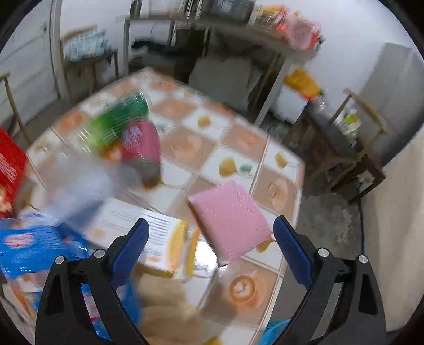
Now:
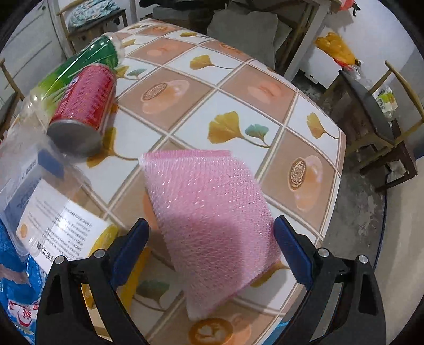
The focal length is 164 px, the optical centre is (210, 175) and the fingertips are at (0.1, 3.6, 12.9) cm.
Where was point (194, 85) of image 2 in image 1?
[204, 140]
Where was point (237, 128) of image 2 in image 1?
[234, 167]
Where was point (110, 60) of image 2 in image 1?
[144, 115]
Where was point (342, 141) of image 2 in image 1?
[301, 168]
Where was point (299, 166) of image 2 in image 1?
[272, 186]
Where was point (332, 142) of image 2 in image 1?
[293, 169]
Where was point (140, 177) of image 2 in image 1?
[184, 198]
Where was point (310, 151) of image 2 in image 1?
[278, 176]
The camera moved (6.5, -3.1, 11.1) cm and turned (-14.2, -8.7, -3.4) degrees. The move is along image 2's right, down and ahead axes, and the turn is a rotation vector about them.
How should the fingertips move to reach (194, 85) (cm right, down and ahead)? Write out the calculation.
In image 1: (204, 140)
Lens distortion: too large to triangulate
Depth: about 19.1 cm
Right of the camera: about -2.1 cm
Down from the camera: about -11.7 cm
Offset = (right, down, depth) - fingertips = (-2.1, -11.7, 19.1) - (0.1, 3.6, 12.9) = (-2.2, -15.3, 6.2) cm
If I closed now, would that point be between the fingertips? no
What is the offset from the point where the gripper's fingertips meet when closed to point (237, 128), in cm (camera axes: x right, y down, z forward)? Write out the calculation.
In image 1: (234, 167)
Lens distortion: small
With the camera's turn undone = (234, 167) rotated by (14.2, 8.7, 3.4) degrees = (264, 126)
Disparity in x = 264 - 237 = 27 px
Pixels from centre = 264 - 210 = 54 px
Depth = (focal length * move right - pixels from centre * move ahead) / disparity = (164 * 6.5 - 54 * 11.1) / 27 = (1066 - 599.4) / 27 = 466.6 / 27 = 17.3 cm
Right of the camera: about 3.1 cm
Down from the camera: about -5.2 cm
Offset = (right, down, depth) - fingertips = (3.1, -5.2, 17.3) - (0.1, 3.6, 12.9) = (3.0, -8.8, 4.4) cm
If I closed now, would that point be between the fingertips? no
